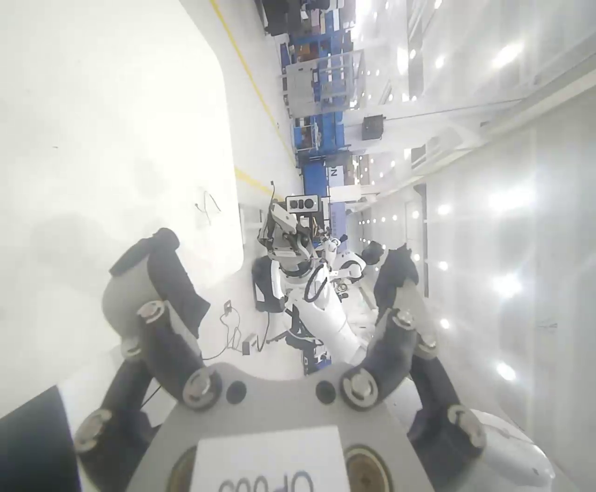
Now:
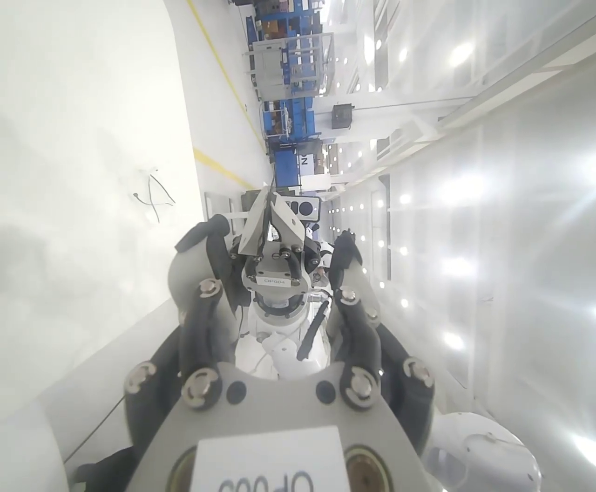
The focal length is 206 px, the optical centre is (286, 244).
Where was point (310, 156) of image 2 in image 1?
[340, 168]
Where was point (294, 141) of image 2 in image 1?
[323, 154]
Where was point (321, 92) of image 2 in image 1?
[352, 105]
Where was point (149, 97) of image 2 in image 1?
[205, 132]
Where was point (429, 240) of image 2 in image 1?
[473, 254]
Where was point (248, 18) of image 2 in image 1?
[282, 45]
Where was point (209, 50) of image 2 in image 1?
[247, 78]
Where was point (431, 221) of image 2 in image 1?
[475, 233]
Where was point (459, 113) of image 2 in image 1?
[506, 117]
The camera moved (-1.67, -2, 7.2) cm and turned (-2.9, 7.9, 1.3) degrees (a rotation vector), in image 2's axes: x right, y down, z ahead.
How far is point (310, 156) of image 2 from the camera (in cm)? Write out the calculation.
Match in image 1: (340, 168)
Lens distortion: small
Corrected for the turn = (340, 168) rotated by (2.9, -7.9, -1.3) degrees = (309, 157)
Shift in x = 309 - 310 = -1 px, too small to triangulate
Estimated depth ≈ 610.2 cm
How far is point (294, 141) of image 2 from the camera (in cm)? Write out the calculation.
Match in image 1: (323, 154)
Lens distortion: small
Corrected for the turn = (323, 154) rotated by (2.9, -7.9, -1.3) degrees = (293, 142)
Shift in x = 293 - 294 = -1 px, too small to triangulate
Estimated depth ≈ 541.5 cm
